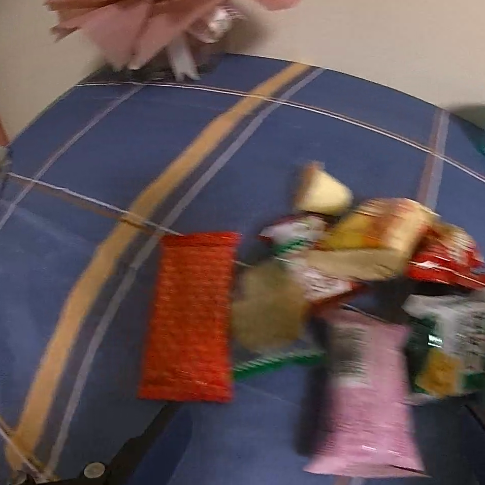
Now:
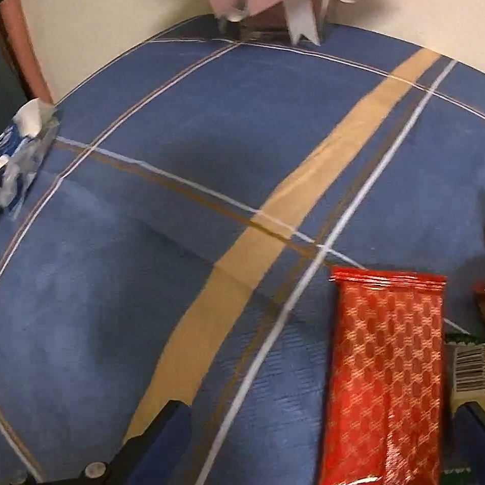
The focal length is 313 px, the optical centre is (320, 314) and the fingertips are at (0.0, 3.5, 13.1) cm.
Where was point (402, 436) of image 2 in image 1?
[193, 340]
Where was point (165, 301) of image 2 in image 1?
[69, 274]
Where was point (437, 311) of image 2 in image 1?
[226, 255]
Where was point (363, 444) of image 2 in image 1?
[167, 347]
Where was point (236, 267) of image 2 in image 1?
[110, 247]
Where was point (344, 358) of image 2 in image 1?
[160, 294]
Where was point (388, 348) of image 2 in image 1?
[187, 283]
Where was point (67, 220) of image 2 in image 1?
[16, 231]
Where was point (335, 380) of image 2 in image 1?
[154, 308]
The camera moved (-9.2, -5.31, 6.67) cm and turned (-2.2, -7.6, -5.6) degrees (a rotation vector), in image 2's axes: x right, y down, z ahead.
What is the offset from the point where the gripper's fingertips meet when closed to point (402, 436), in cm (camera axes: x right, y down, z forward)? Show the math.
In image 1: (193, 340)
Lens distortion: too large to triangulate
Depth ≈ 12.9 cm
Right of the camera ≈ 3.6 cm
Down from the camera ≈ 5.4 cm
Offset = (right, down, depth) - fingertips = (3.6, 5.4, 12.9) - (0.0, 3.5, 13.1) = (3.6, 1.9, -0.2) cm
Between the fingers? no
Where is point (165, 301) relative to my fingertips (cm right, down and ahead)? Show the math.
In image 1: (69, 274)
Lens distortion: too large to triangulate
Depth ≈ 15.2 cm
Right of the camera ≈ -8.3 cm
Down from the camera ≈ -0.7 cm
Offset = (right, down, depth) - fingertips = (-8.3, -0.7, 15.2) - (0.0, 3.5, 13.1) = (-8.3, -4.2, 2.1) cm
Between the fingers? no
